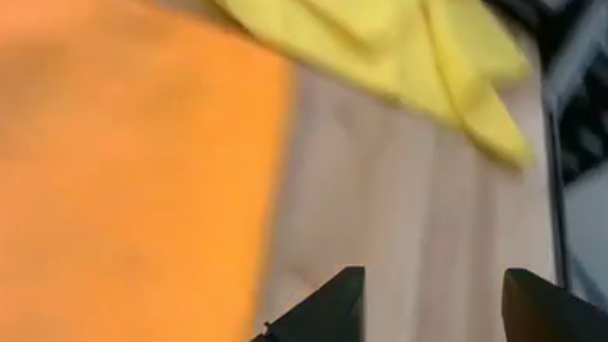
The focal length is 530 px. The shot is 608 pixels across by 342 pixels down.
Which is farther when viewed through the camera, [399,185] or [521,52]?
[521,52]

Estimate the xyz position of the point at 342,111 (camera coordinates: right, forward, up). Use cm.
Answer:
(3.0, 38.9, 4.4)

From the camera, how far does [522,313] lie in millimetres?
86

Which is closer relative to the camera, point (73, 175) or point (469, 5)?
point (73, 175)

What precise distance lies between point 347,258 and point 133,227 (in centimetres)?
12.5

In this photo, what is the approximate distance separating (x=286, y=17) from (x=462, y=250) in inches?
8.61

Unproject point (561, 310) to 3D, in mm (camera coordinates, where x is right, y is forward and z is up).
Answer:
(41, 77, -22)

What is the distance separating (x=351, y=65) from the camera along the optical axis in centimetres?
41.3

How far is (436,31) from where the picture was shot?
1.589 feet

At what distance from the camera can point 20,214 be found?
25.7 cm

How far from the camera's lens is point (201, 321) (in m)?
0.27

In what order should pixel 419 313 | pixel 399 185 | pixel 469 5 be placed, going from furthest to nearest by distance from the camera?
pixel 469 5 > pixel 399 185 > pixel 419 313

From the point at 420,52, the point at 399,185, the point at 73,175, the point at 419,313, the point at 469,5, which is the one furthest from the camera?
the point at 469,5

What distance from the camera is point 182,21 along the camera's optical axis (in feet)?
1.18

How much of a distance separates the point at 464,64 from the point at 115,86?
29.5cm

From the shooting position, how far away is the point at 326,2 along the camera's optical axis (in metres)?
0.43

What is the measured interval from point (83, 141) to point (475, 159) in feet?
0.98

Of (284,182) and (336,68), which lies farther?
(336,68)

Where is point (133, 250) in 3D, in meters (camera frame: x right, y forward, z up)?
(-0.082, 0.271, -0.039)

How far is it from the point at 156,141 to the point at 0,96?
0.239 feet

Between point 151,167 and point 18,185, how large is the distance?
0.199 feet

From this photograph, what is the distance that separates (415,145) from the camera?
410mm

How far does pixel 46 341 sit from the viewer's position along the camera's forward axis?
0.24m
